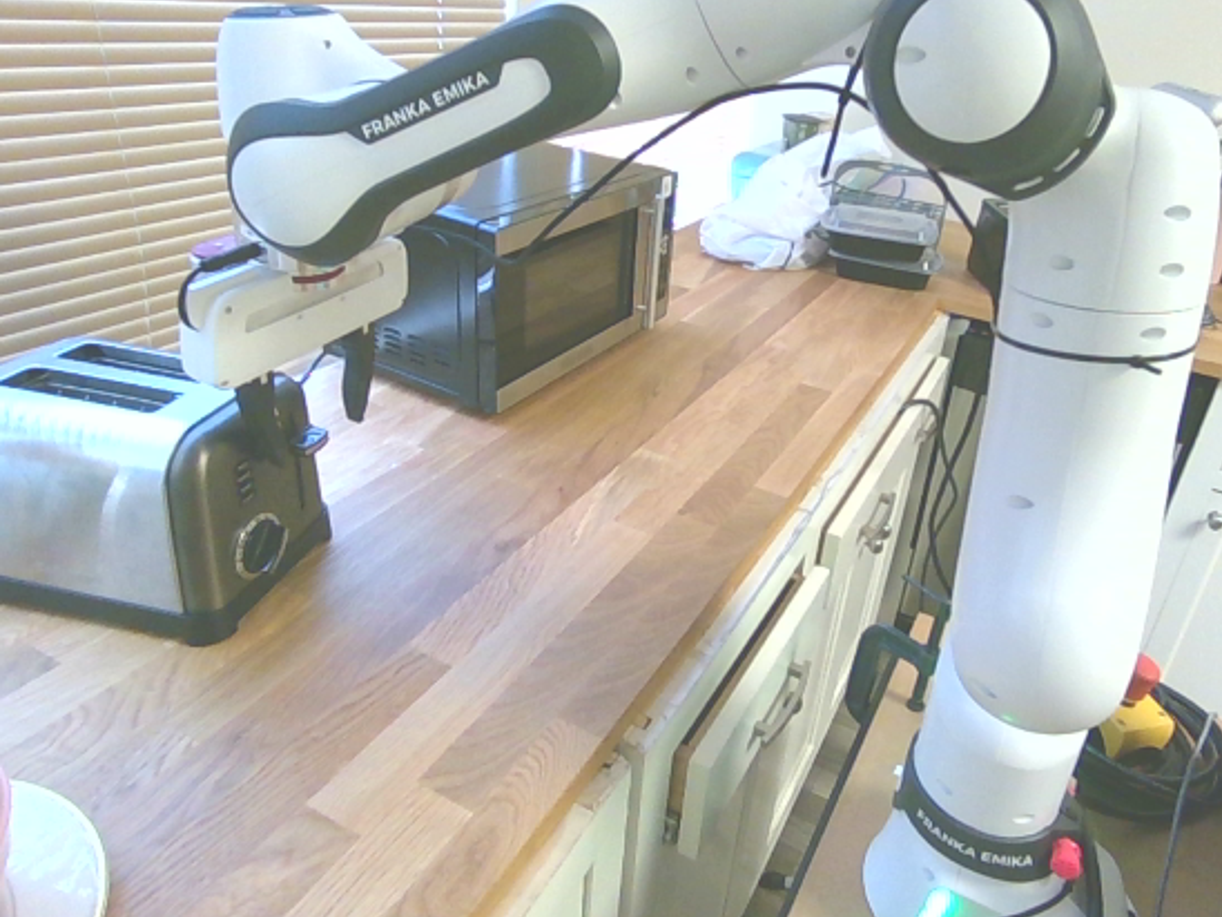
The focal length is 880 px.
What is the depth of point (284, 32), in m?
0.57
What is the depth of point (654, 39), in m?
0.48
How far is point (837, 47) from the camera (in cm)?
48.7
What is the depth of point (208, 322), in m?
0.61
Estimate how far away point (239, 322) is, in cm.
63.1
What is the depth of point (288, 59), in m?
0.58
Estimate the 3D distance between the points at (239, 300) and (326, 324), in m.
0.09
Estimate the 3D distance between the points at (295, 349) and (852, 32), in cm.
48.2
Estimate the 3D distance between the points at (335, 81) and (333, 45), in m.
0.02
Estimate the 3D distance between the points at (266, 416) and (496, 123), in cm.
35.8
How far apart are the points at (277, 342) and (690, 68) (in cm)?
39.4
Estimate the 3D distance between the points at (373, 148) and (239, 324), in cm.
22.0
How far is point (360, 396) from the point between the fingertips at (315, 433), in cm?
4.9
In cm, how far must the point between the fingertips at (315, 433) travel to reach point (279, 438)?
5.4
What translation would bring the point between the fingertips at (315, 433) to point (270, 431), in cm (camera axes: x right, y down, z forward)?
-0.7, -0.5, -6.4
